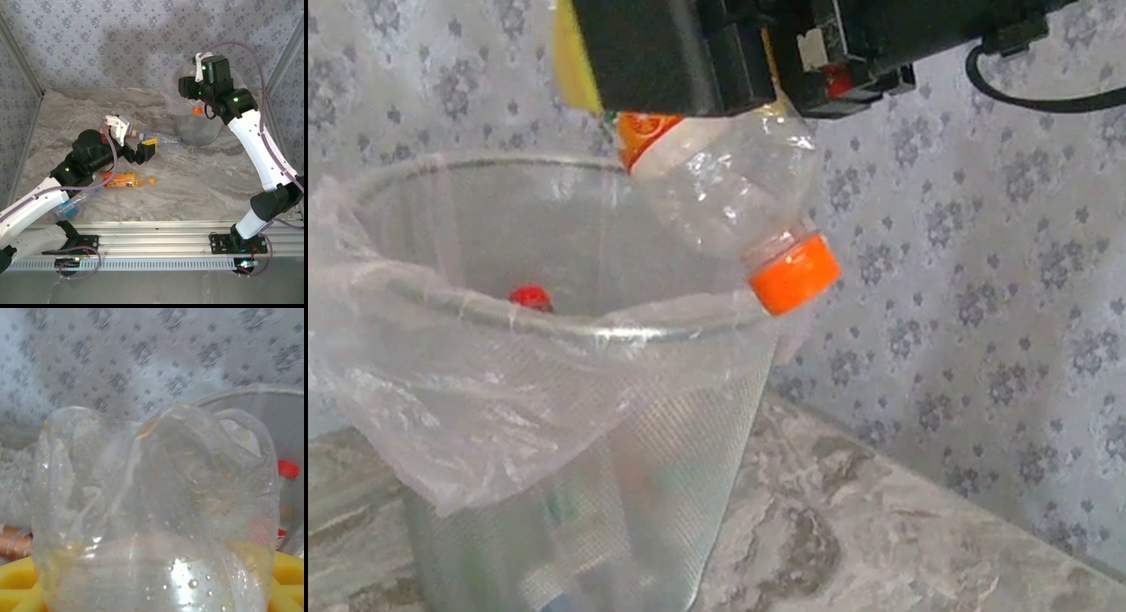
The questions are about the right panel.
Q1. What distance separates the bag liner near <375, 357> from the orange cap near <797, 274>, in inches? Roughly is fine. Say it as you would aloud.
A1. Seven inches.

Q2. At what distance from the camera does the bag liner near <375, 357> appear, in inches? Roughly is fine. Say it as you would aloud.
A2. Twelve inches.

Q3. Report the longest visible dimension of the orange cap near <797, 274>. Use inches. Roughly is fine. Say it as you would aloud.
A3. One inch.

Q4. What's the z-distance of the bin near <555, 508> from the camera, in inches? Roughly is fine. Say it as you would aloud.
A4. Fifteen inches.

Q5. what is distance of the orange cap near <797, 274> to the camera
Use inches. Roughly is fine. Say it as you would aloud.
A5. Ten inches.

